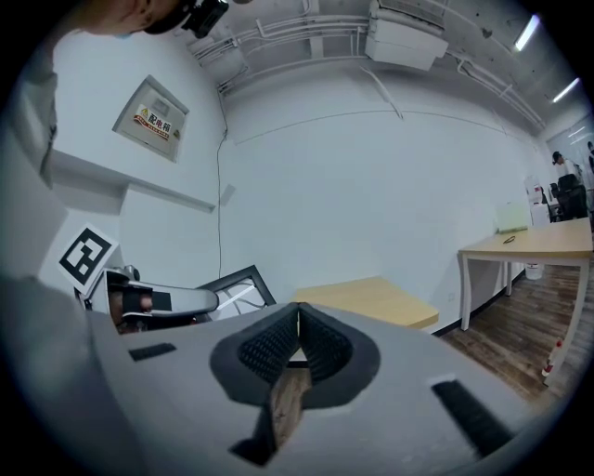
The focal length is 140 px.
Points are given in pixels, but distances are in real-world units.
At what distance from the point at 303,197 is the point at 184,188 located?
852mm

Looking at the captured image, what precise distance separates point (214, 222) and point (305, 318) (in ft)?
4.073

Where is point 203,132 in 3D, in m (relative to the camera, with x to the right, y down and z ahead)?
(-0.833, -0.895, 0.920)

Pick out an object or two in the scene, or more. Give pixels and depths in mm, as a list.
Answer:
- table (368, 300): 562 mm

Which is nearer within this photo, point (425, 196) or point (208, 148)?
point (425, 196)

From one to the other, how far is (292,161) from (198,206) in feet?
2.735

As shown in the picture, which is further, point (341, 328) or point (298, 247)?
point (298, 247)

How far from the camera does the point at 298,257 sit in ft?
3.274

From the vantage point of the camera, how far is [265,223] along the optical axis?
106.1cm

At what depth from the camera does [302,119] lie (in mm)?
1075

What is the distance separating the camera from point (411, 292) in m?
0.828

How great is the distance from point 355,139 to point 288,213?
0.836 m

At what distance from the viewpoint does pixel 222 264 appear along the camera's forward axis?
1105mm

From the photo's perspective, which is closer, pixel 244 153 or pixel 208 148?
pixel 208 148

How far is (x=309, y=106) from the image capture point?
3.511ft

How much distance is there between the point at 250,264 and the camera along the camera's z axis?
105.9 centimetres

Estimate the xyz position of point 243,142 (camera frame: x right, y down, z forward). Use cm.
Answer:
(-54.1, -89.9, 117.0)

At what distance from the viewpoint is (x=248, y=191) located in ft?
3.650
